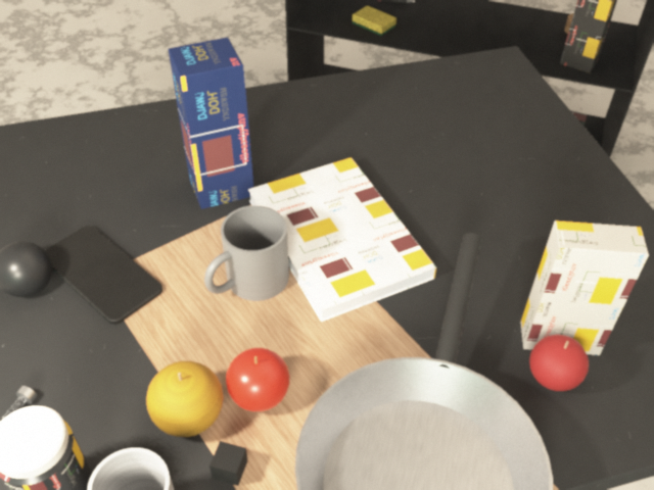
Of the box at (214, 119) and the bolt at (22, 398), the camera is farther from the box.
Between the block at (229, 462) and point (33, 289), the more distant from the lens is point (33, 289).
Looking through the camera, point (587, 334) is about 807 mm away.
The camera sees point (132, 361) at a depth of 820 mm.
Point (25, 297) sits 880 mm from the camera.
Point (133, 96) is more remote from the camera than point (309, 185) by 1209 mm.
